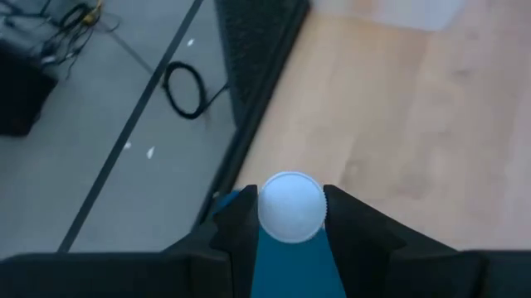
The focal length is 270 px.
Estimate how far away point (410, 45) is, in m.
0.312
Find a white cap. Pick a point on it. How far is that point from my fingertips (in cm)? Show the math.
Where the fingertips would meet: pixel (292, 198), depth: about 11.0 cm
White cap: pixel (292, 199), depth: about 10.0 cm
Ahead = object depth - fingertip depth = 10.0 - 11.0 = -1.0 cm
Right of the fingertips: about -0.1 cm
Down from the fingertips: about -0.1 cm
Total distance = sqrt(ahead^2 + right^2 + down^2) = sqrt((-1.0)^2 + (-0.1)^2 + (-0.1)^2) = 1.0 cm
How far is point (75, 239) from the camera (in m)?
1.353
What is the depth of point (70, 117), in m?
1.659
